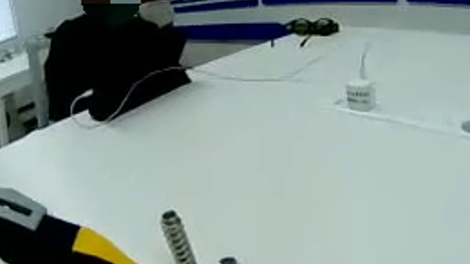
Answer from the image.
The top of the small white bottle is 4.1 cm above the table.
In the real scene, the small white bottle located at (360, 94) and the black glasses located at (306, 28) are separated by 64.0 cm, point to point.
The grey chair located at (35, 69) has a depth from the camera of 123.8 cm.
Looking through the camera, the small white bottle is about 51.6 cm away.
